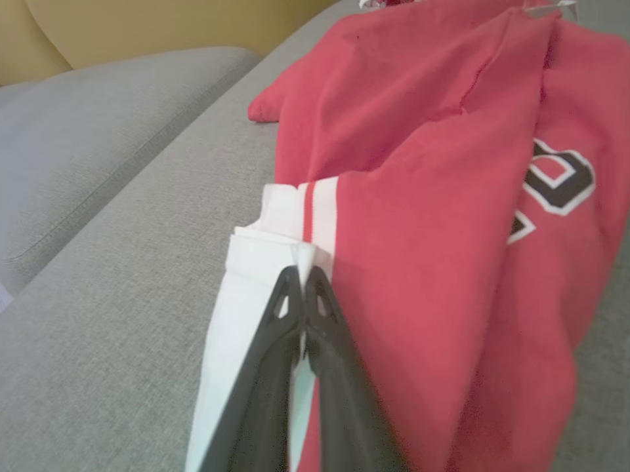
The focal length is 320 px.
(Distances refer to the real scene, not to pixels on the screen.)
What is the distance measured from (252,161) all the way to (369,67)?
0.098 metres

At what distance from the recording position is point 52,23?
99.1 centimetres

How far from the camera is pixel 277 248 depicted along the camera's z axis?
11.9cm

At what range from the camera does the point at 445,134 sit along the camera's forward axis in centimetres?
12.8

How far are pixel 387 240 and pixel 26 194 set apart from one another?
1.739 feet

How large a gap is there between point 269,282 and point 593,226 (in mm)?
102

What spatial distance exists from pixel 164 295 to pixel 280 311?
11.0cm

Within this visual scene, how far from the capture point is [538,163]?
10.9cm

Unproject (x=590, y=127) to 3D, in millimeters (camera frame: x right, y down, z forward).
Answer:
(98, -39, 116)

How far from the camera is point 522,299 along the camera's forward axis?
3.46 inches

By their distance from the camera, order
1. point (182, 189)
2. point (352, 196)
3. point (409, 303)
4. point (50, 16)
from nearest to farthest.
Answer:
point (409, 303) < point (352, 196) < point (182, 189) < point (50, 16)

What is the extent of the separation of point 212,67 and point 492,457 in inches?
24.25

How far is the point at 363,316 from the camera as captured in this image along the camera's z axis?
0.094 meters

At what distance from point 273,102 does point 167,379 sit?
197 millimetres

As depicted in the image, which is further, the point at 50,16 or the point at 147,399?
the point at 50,16

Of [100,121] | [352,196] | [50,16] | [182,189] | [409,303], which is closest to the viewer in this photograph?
[409,303]

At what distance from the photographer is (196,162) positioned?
0.844 feet

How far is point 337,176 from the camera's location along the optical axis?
13.4cm

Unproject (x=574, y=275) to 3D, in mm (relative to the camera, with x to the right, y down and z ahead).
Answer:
(71, 11, 88)

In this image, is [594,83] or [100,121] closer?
[594,83]

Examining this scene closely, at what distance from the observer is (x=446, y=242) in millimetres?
97

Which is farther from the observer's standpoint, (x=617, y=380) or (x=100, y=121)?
(x=100, y=121)

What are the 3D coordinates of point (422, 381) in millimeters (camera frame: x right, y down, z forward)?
(27, 37, 79)
